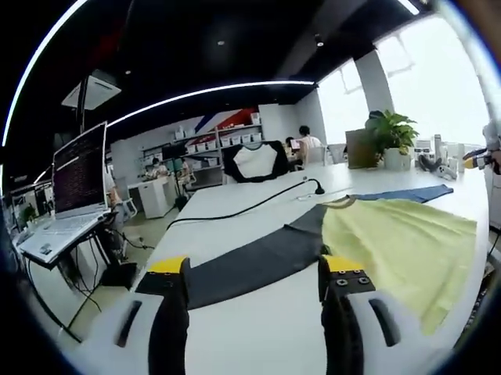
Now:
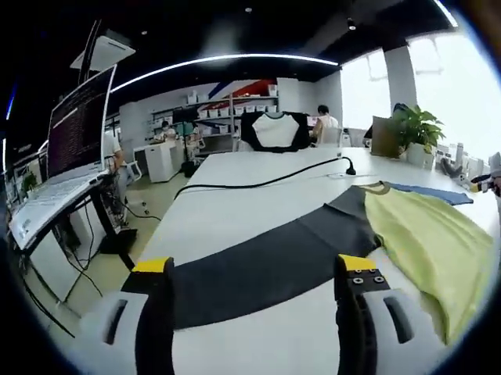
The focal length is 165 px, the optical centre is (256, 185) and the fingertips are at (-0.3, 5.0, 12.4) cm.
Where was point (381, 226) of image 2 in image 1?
[333, 238]
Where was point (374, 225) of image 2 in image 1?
[326, 238]
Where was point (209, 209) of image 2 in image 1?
[193, 237]
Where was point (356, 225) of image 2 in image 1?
[309, 239]
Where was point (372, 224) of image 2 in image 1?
[324, 237]
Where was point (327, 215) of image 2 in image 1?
[285, 234]
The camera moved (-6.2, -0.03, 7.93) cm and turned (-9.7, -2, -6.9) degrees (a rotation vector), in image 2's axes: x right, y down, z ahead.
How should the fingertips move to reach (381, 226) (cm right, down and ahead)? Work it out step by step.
Same point in image 1: (333, 238)
Lens distortion: too large to triangulate
Depth: about 20.6 cm
Right of the camera: about 20.6 cm
Down from the camera: about 6.8 cm
From the fingertips = (right, down, depth) - fingertips = (20.6, 6.8, 20.6) - (-0.3, 5.0, 12.4) = (20.9, 1.8, 8.2) cm
Would closing now pinch that exact spot? no
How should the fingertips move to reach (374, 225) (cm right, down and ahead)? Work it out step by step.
Same point in image 1: (326, 238)
Lens distortion: too large to triangulate
Depth: about 21.5 cm
Right of the camera: about 19.6 cm
Down from the camera: about 6.6 cm
From the fingertips = (right, down, depth) - fingertips = (19.6, 6.6, 21.5) - (-0.3, 5.0, 12.4) = (19.9, 1.6, 9.1) cm
Would closing now pinch that exact spot? no
